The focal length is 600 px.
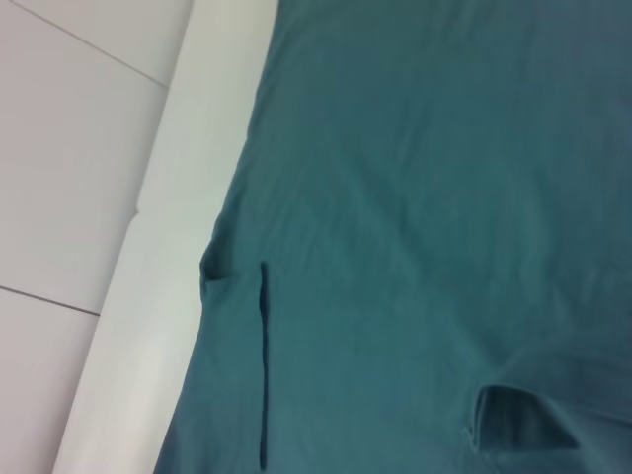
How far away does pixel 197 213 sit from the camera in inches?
28.35

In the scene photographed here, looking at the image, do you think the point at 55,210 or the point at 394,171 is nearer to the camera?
the point at 394,171

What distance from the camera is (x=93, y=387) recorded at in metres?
0.791

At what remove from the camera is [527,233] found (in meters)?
0.356

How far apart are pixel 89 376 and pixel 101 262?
17.4 cm

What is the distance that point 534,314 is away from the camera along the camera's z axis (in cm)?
33.4

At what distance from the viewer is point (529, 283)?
13.52 inches

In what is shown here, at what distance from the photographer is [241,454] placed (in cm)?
49.1

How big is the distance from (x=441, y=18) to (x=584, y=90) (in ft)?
0.550

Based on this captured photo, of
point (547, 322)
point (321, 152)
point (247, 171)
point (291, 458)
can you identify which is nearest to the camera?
point (547, 322)

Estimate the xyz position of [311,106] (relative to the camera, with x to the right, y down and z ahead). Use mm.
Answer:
(-10, -134, 599)

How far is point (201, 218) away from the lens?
706 millimetres

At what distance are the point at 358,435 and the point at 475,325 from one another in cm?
11.3

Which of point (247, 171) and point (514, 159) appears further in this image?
point (247, 171)

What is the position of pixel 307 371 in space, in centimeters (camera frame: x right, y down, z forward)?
(-1.1, 10.3, 46.7)

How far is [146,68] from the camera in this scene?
96.0 centimetres

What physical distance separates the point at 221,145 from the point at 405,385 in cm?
44.2

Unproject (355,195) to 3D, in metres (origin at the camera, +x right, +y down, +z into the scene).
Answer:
(0.028, -0.037, 0.495)

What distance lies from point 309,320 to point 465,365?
16.0 cm

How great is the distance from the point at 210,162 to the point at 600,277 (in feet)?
1.730

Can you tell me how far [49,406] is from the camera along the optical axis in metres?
0.842

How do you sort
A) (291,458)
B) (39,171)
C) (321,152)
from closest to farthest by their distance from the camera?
(291,458), (321,152), (39,171)
